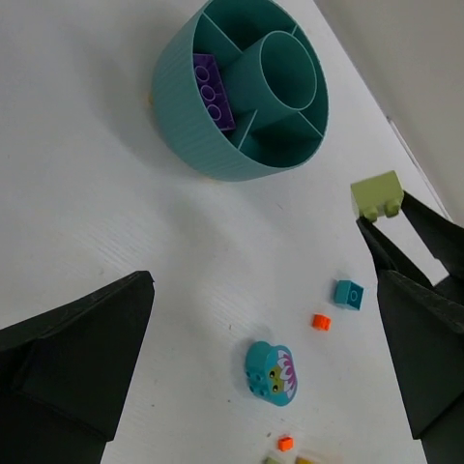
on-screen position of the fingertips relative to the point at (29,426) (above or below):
above
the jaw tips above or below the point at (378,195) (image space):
below
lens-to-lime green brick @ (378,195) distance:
0.256 metres
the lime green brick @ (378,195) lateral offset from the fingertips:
0.075 metres right
